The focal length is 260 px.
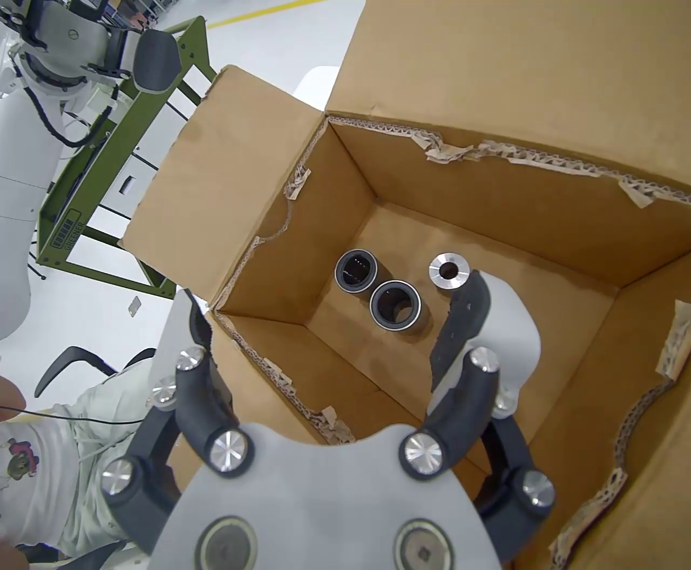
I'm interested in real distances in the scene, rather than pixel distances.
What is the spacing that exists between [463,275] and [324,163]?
0.18m

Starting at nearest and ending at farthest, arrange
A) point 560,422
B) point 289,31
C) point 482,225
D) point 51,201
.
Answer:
point 560,422
point 482,225
point 51,201
point 289,31

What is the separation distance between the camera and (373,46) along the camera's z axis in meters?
0.22

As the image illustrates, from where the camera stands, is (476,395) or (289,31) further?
(289,31)

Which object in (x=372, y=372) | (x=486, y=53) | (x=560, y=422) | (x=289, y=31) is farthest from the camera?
(x=289, y=31)

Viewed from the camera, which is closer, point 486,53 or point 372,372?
point 486,53

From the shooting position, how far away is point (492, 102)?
0.16m

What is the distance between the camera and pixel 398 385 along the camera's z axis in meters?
0.29

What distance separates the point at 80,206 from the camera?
584mm

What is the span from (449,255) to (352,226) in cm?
14.4

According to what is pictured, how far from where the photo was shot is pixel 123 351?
5.106 ft

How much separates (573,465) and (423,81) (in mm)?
285

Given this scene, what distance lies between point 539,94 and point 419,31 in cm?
10.9

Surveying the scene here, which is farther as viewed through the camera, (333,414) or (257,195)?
(257,195)

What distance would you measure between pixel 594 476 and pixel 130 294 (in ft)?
7.25

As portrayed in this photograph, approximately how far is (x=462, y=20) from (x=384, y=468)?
0.27 m

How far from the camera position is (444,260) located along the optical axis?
258 millimetres

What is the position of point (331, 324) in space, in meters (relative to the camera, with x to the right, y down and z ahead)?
(-0.007, 0.071, 0.355)

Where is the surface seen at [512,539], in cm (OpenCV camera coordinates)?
(4.0, 6.0, 5.1)

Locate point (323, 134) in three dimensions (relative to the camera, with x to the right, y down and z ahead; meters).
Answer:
(-0.012, -0.137, 0.252)

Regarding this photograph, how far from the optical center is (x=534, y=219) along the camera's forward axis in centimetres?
20.6

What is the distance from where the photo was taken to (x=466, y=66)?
6.70 inches

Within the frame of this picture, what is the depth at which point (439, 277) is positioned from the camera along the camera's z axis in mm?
257
